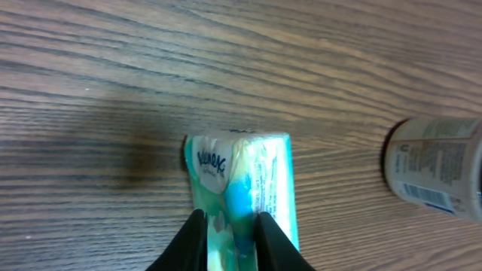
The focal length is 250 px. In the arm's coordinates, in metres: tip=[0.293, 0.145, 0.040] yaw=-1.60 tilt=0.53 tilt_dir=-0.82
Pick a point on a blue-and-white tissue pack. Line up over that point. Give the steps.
Blue-and-white tissue pack: pixel (239, 164)
Where the gripper would land: (238, 223)
Gap right in the picture ≈ -0.002 m
Gap up in the picture ≈ 0.025 m
Picture right, in the arm's axes = (cos(yaw), sin(yaw)) = (cos(-1.60), sin(-1.60)) = (-0.029, -1.000)
Picture up, in the arm's axes = (-sin(yaw), cos(yaw)) = (1.000, -0.029)
Move = gap right · picture right + gap up · picture up = -0.002 · (-0.029, -1.000) + 0.025 · (1.000, -0.029) = (0.025, 0.001) m
New position = tip + move = (0.293, 0.145) + (0.025, 0.001) = (0.318, 0.146) m
Length of the move = √(0.025² + 0.001²) = 0.025 m
Lined up before moving (within 0.02 m)? 0.025 ≥ 0.02, so no
